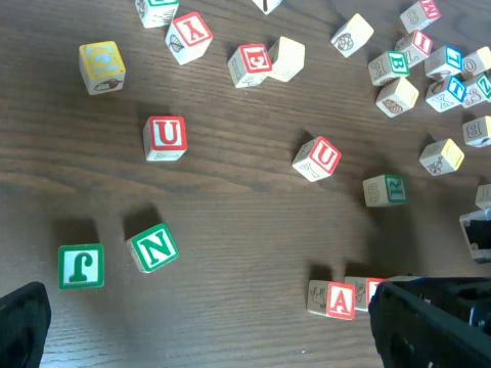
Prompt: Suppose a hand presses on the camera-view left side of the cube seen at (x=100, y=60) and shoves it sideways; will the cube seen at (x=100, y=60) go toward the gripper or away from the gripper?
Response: toward the gripper

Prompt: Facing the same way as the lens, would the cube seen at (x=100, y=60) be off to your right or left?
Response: left

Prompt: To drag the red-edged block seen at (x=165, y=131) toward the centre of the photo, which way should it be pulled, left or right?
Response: right

